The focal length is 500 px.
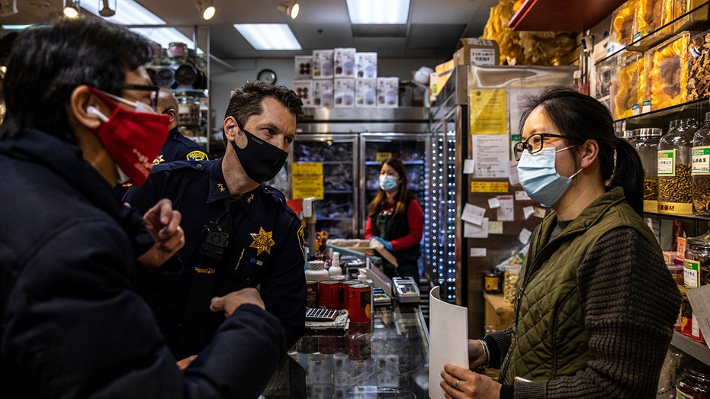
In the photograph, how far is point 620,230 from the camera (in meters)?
1.34

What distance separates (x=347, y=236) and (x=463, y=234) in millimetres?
2825

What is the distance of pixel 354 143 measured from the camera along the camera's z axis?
6.55 metres

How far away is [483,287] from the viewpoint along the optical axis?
4195 mm

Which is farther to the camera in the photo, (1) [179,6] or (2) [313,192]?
(2) [313,192]

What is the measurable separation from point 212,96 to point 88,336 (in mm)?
8489

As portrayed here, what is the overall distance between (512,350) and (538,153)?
67cm

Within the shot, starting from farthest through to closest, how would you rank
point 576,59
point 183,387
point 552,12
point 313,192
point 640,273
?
point 313,192
point 576,59
point 552,12
point 640,273
point 183,387

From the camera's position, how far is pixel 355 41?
746 centimetres

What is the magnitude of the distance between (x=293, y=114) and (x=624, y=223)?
1273 millimetres

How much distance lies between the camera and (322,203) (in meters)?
7.00

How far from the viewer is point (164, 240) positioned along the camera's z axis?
1.09m

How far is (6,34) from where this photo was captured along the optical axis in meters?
5.56

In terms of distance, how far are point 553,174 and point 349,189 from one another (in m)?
5.21

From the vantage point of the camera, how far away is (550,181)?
1.68 meters

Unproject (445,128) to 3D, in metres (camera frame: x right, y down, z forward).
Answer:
(0.87, -0.68, 4.78)

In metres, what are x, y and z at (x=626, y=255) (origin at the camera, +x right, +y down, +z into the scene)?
(0.71, 0.15, 1.30)

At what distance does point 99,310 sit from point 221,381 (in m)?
0.25

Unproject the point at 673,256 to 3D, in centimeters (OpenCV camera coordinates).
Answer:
(140, 25, 219)

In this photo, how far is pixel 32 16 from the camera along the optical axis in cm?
615

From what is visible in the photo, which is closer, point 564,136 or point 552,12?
point 564,136

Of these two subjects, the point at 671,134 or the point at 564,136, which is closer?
the point at 564,136

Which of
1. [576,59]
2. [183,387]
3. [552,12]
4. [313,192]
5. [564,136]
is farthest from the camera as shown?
[313,192]
